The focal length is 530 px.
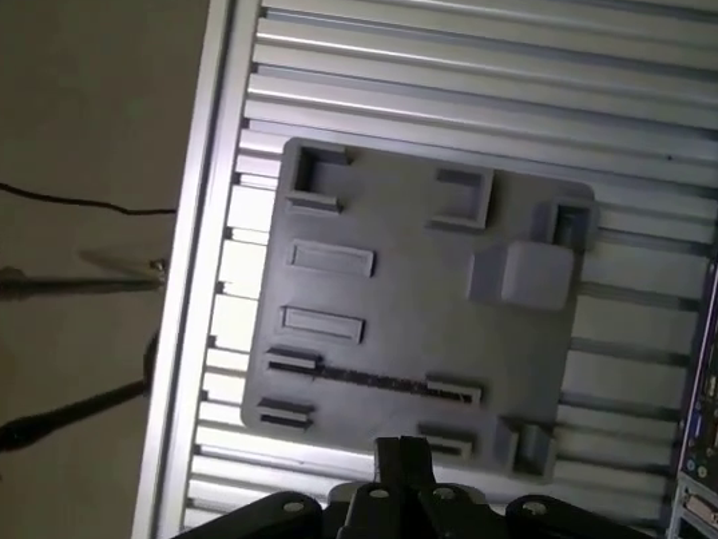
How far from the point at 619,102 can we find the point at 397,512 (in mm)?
358

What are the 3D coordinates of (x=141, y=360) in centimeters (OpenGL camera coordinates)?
(-48.8, -20.4, -116.9)

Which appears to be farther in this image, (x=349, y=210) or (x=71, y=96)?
(x=71, y=96)

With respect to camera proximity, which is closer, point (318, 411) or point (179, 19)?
point (318, 411)

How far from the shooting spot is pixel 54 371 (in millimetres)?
1182

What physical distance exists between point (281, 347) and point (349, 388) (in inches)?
2.18

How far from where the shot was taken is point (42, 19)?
3.987 ft

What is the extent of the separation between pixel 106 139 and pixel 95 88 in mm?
118

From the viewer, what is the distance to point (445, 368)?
36.3 centimetres

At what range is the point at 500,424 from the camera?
0.354 metres

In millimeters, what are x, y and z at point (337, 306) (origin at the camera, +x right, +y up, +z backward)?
(-15, -26, -366)

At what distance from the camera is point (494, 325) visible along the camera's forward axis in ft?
1.194

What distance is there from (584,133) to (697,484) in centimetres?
24.3

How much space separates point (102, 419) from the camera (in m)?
1.155

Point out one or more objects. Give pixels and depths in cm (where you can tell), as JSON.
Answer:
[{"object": "cable", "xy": [28, 194]}, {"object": "slatted tabletop", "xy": [464, 48], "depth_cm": 37.6}, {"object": "grey fixture", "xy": [409, 276], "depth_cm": 36.5}, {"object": "ram", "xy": [375, 379], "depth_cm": 36.3}]

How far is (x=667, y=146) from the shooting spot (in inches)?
14.51

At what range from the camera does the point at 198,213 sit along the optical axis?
1.254ft
